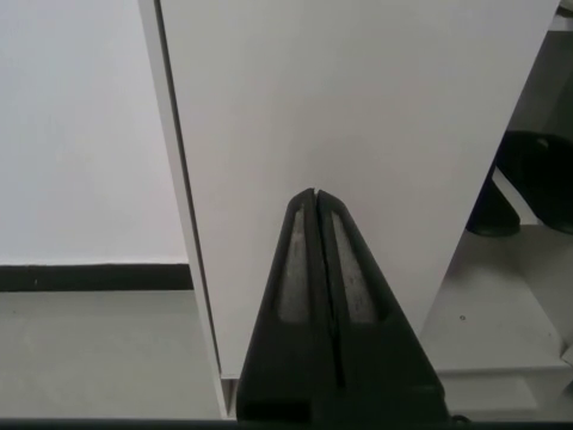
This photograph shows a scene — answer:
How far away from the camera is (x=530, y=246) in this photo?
586 millimetres

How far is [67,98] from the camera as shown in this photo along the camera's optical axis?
0.504m

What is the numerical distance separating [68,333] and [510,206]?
2.223ft

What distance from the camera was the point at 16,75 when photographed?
48.7 centimetres

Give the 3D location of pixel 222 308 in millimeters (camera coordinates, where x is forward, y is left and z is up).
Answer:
(340, 56, -81)

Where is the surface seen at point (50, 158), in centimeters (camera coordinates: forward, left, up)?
(55.6, 33.6, 8.1)

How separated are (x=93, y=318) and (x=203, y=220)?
50.6 cm

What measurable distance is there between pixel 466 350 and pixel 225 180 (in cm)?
42.0

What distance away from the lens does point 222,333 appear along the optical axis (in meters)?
0.367

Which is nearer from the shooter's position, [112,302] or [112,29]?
[112,29]

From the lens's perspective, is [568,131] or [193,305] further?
[193,305]

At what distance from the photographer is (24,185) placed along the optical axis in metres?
0.584

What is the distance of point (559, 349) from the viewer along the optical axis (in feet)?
1.668

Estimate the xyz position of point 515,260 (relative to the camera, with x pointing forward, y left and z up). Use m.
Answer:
(0.621, -0.361, -0.073)

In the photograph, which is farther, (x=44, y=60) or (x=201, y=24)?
(x=44, y=60)

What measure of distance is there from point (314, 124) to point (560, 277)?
46.2 centimetres

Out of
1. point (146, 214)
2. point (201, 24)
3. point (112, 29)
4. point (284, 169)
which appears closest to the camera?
point (201, 24)

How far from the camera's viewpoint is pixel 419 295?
0.371 m

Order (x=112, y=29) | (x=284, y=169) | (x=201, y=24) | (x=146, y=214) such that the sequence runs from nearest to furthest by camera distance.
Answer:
(x=201, y=24) → (x=284, y=169) → (x=112, y=29) → (x=146, y=214)

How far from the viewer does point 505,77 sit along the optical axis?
0.799 ft

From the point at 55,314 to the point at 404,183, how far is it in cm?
65.4

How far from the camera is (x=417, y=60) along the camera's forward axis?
23.3 cm

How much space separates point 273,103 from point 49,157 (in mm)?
455
